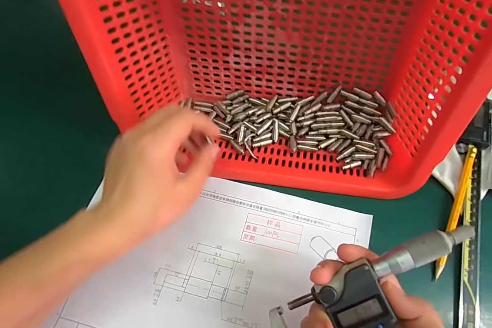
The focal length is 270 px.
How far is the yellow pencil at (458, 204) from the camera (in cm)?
27.9
